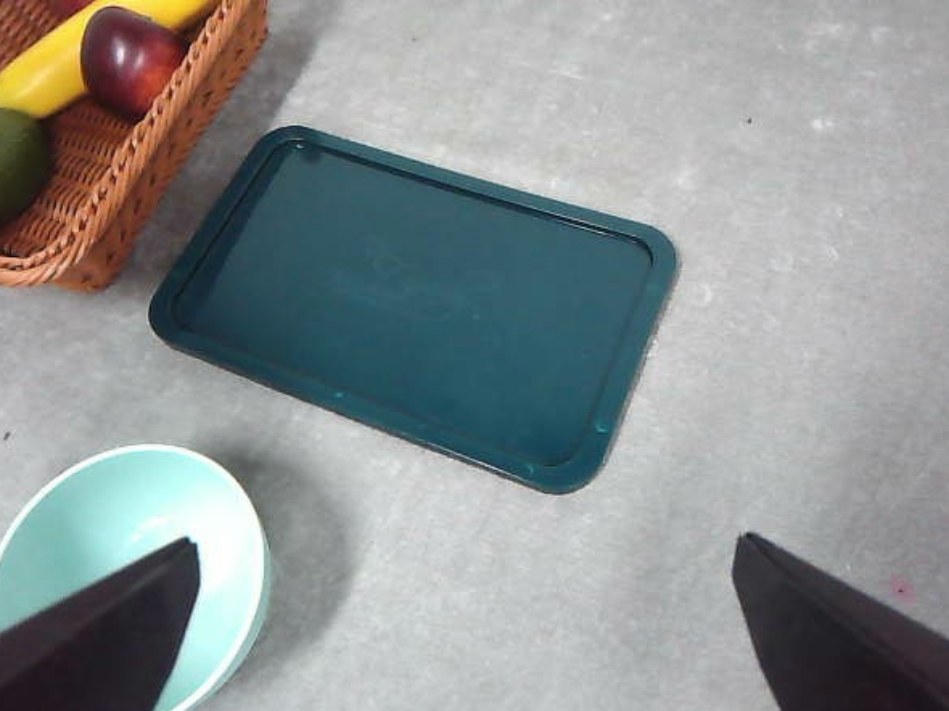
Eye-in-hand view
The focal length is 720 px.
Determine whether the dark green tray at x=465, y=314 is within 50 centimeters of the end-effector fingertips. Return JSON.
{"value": true}
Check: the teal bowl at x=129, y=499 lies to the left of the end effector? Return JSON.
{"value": true}
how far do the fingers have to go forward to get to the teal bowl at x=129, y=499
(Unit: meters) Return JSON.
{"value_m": 0.20}
